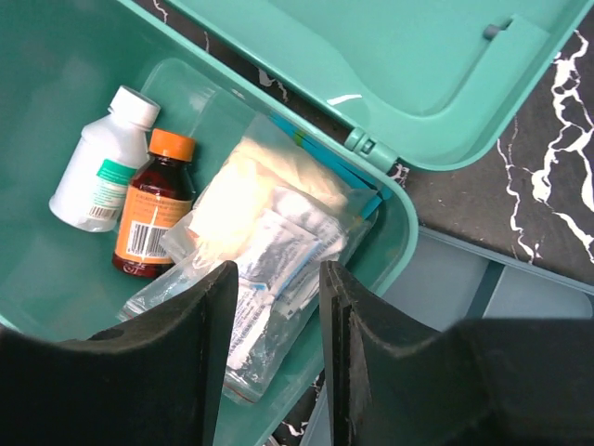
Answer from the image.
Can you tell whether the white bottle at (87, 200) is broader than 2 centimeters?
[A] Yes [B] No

A

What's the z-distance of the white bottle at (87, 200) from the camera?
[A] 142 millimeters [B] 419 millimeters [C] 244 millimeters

C

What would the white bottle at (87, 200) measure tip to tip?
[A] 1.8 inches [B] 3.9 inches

B

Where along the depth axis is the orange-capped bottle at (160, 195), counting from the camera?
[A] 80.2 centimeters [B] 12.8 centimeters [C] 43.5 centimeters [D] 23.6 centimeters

D

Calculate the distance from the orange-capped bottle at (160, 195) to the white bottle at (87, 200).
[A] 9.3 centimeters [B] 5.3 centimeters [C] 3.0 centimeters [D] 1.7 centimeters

B

